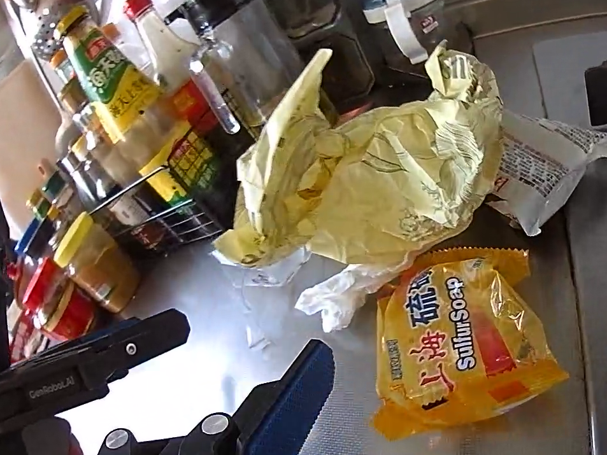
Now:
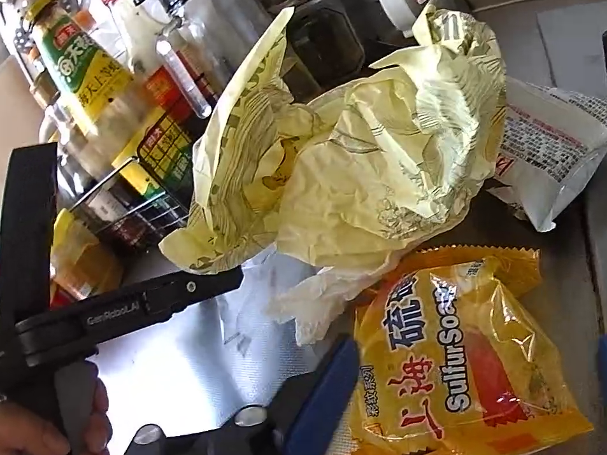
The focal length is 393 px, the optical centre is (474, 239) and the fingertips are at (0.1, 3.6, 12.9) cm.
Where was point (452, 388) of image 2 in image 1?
[461, 353]
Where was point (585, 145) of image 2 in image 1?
[567, 167]
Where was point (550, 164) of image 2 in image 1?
[538, 182]
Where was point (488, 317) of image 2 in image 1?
[489, 300]
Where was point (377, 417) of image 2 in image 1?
[400, 380]
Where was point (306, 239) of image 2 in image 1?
[338, 241]
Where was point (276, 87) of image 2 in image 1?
[316, 115]
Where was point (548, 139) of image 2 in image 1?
[537, 161]
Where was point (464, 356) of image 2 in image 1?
[470, 329]
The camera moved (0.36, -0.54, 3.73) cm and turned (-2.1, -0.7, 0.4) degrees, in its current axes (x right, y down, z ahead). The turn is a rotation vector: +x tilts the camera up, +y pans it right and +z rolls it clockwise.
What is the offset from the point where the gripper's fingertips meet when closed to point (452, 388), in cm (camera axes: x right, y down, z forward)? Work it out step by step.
Match in image 1: (461, 353)
Lens distortion: small
Without the rotation = (461, 353) rotated by (2.1, 0.7, -0.4) degrees = (467, 338)
Disparity in y = 338 - 388 = -50 px
Pixels from centre = 338 - 239 = 99 px
Depth = (focal length × move down - pixels from centre × move ahead) / disparity = (393 × (-0.54) - 99 × 3.73) / (-50) = (-212.22 - 369.27) / (-50) = -581.49 / (-50) = 11.6 cm
Right of the camera ≈ -0.7 cm
Down from the camera ≈ 4.6 cm
Offset = (right, down, depth) - fingertips = (-0.7, 4.6, 11.6) - (0.1, 3.6, 12.9) = (-0.8, 1.0, -1.3) cm
Is that point where the fingertips would close? yes
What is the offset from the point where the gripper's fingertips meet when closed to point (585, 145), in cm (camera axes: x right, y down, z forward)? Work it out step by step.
Match in image 1: (567, 167)
Lens distortion: too large to triangulate
Estimated depth ≈ 15.2 cm
Right of the camera ≈ 4.5 cm
Down from the camera ≈ -3.8 cm
Offset = (right, down, depth) - fingertips = (4.5, -3.8, 15.2) - (0.1, 3.6, 12.9) = (4.4, -7.4, 2.3) cm
Is that point where the fingertips would close? no
